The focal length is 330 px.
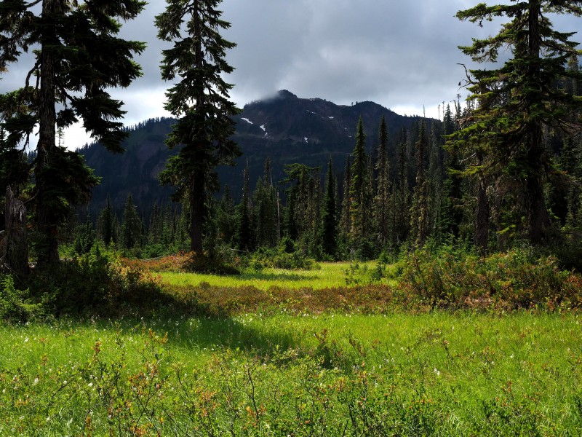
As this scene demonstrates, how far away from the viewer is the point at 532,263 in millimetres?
11516

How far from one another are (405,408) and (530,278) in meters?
9.29

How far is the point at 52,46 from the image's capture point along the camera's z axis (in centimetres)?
1099

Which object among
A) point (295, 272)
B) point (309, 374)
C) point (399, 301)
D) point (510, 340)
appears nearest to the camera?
point (309, 374)

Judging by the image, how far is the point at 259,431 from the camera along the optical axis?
3.18m

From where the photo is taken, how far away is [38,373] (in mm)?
4820

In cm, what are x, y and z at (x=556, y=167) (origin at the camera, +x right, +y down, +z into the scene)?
(1183, -226, 1490)

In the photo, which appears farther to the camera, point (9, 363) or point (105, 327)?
point (105, 327)

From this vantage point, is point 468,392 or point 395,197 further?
point 395,197

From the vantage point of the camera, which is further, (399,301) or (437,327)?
(399,301)

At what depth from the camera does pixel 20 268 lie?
10539 millimetres

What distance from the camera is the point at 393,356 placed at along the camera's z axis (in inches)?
236

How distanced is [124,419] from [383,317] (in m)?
7.09

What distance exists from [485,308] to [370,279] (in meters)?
7.41

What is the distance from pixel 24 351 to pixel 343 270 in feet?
63.0

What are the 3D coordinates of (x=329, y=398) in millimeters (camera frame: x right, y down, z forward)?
(397, 1862, 3467)

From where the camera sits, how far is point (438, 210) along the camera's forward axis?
256ft

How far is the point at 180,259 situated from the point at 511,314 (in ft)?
60.4

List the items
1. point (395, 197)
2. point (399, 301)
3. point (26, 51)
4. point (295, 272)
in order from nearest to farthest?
point (399, 301)
point (26, 51)
point (295, 272)
point (395, 197)

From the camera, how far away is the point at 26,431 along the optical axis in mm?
3414

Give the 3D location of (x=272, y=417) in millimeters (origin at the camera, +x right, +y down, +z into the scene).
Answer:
(-193, 2069, 3473)

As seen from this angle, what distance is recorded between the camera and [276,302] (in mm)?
11258

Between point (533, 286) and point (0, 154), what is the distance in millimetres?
18893
